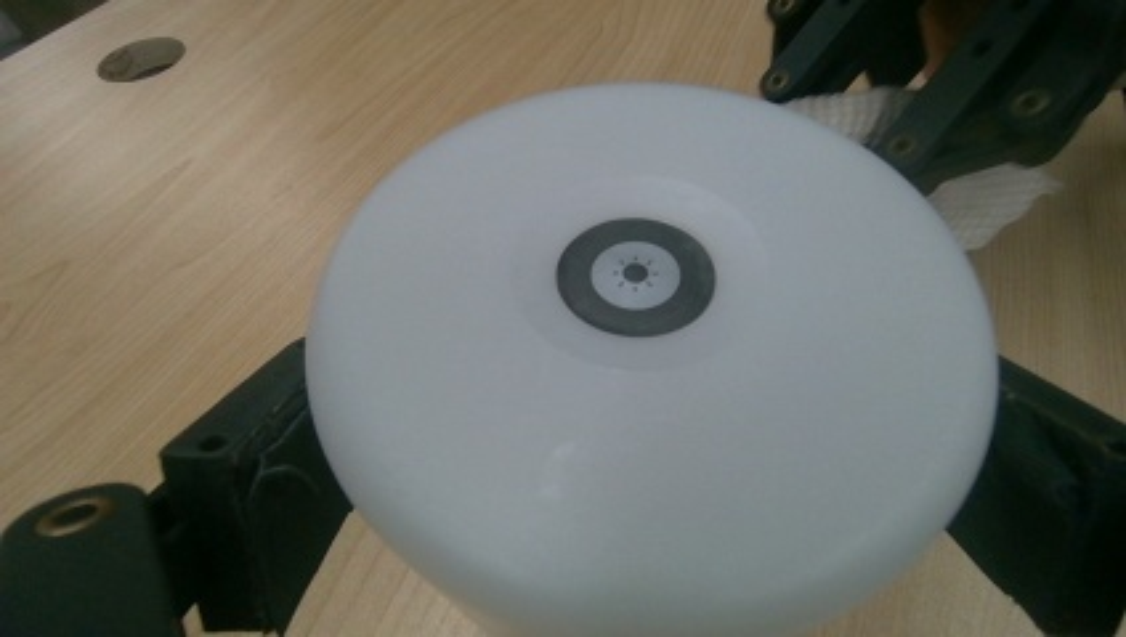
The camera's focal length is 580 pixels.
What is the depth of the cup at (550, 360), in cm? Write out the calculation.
True span ≈ 7.7 cm
Opposite edges: (309, 360), (997, 360)
Apparent span = 997 − 309 = 688 px
Depth = focal length × true span / apparent span = 580 × 7.7 / 688 = 6.5 cm
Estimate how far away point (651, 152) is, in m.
0.078
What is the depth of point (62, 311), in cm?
23.0
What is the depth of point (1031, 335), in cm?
20.1
